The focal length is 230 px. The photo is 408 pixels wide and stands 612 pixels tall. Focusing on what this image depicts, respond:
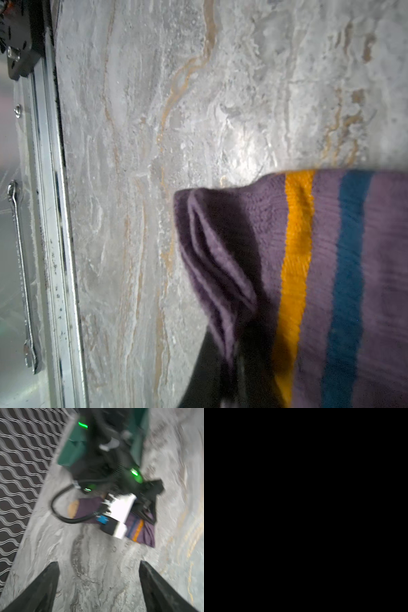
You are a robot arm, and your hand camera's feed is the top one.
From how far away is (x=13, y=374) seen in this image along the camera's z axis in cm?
29.9

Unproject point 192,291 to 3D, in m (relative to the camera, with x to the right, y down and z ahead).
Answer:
(-0.005, 0.042, 0.120)

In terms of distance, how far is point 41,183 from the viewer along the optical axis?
0.240 meters

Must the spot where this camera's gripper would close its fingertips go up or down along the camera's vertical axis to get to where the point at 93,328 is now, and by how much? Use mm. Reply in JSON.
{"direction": "down", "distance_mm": 40}

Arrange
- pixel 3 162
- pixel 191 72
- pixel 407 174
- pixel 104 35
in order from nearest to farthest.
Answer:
pixel 407 174 → pixel 191 72 → pixel 104 35 → pixel 3 162

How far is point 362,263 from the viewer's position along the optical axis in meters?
0.064

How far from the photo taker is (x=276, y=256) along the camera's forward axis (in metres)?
0.082

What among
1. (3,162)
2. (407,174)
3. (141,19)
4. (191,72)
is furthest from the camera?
(3,162)

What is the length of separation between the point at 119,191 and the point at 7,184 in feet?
0.731

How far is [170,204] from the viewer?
0.129 metres

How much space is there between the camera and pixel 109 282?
0.558 feet

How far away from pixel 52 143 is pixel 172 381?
0.683 feet

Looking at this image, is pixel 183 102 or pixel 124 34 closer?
pixel 183 102

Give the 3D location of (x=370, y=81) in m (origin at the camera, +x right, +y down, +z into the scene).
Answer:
(0.054, -0.037, 0.068)

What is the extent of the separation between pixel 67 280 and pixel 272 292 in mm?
195

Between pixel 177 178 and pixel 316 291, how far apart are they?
0.083 m

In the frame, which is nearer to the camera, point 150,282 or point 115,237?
point 150,282

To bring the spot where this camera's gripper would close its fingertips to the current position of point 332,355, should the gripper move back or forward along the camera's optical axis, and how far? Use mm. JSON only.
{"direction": "back", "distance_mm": 25}

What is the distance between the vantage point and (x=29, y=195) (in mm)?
248

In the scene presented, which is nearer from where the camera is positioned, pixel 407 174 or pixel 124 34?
pixel 407 174

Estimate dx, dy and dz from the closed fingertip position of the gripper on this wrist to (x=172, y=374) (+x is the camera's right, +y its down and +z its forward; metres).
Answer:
(-0.026, 0.040, 0.036)

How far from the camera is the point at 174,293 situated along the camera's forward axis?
0.422ft

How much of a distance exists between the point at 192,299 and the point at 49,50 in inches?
9.74

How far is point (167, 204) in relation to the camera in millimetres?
130

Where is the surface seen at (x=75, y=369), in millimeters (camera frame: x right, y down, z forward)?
(-104, 128, 205)

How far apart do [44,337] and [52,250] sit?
7.7 centimetres

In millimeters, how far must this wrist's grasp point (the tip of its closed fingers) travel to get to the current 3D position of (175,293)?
41
